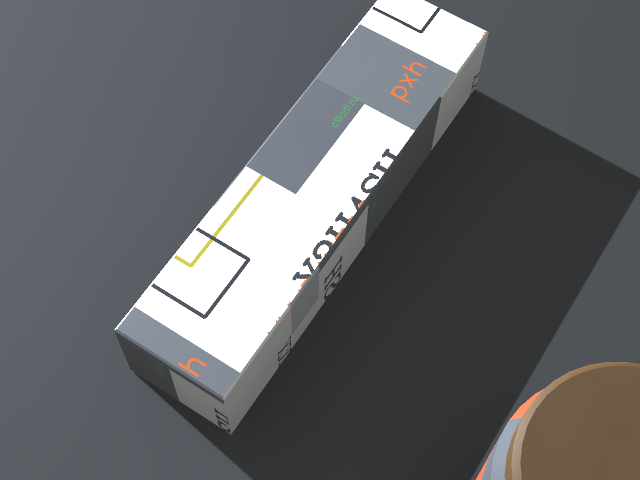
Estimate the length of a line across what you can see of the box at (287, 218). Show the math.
Physical size ≈ 19.0 cm
Edges: (166, 391), (437, 7)
Apparent size = √((437 − 166)² + (391 − 7)²) = 470 px
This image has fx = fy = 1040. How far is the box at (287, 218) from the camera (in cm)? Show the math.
Distance from the camera = focal length × physical size / apparent size = 1040 × 19.0 / 470 = 42.0 cm
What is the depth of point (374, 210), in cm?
40.7
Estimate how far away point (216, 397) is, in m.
0.354
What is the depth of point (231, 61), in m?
0.466
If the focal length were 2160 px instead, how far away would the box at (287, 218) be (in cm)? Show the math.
Distance from the camera = focal length × physical size / apparent size = 2160 × 19.0 / 470 = 87.3 cm
